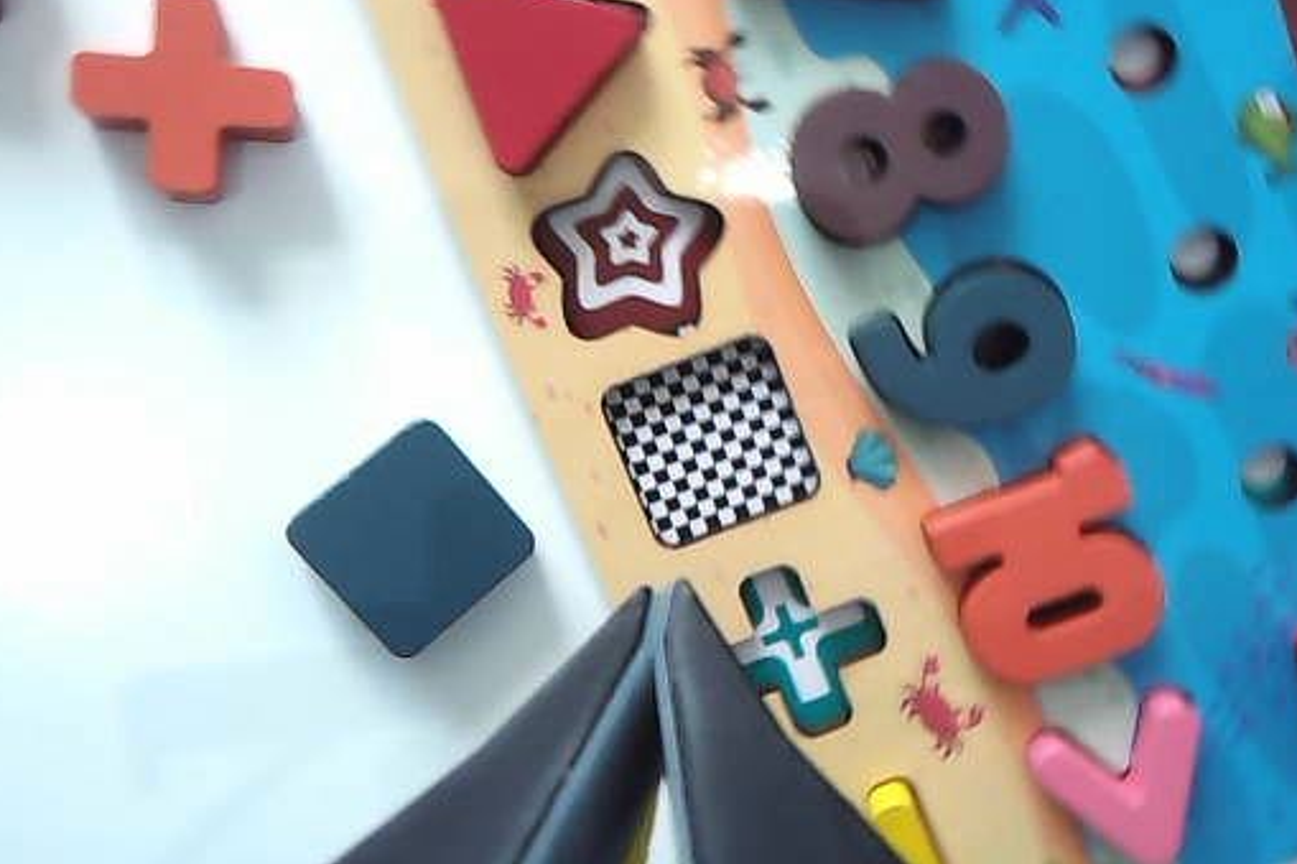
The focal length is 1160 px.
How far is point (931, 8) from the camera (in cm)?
20.8
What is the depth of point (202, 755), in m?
0.211
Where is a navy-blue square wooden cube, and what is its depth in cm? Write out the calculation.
Location: (414, 533)
Edge pixels: (342, 598), (480, 477)
Span in pixels = sqrt((480 - 342)**2 + (598 - 477)**2) = 184 px
True span ~ 3.2 cm
Depth = focal length * true span / span in pixels = 1160 * 3.2 / 184 = 20.2 cm
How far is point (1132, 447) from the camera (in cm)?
22.0
